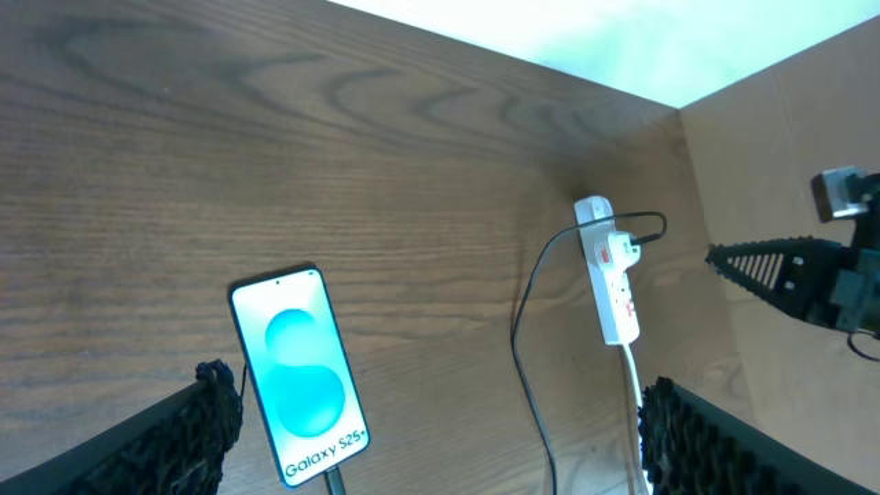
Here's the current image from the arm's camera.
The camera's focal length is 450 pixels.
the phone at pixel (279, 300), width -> 0.073 metres.
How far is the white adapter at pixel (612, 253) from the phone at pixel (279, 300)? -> 0.412 metres.
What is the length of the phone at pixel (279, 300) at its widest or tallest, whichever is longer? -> 0.160 metres.
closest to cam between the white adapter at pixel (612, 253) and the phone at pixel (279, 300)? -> The phone.
